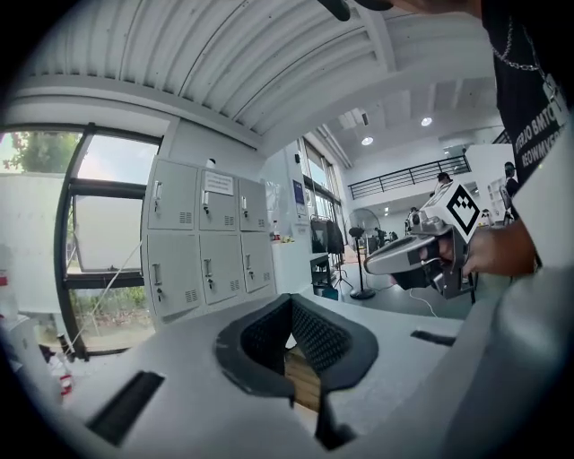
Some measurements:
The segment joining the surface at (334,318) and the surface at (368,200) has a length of 22 feet.
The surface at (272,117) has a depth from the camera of 5 feet.
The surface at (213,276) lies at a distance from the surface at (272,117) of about 6 feet.
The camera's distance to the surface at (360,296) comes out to 6 feet.
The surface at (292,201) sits 8 feet from the camera.
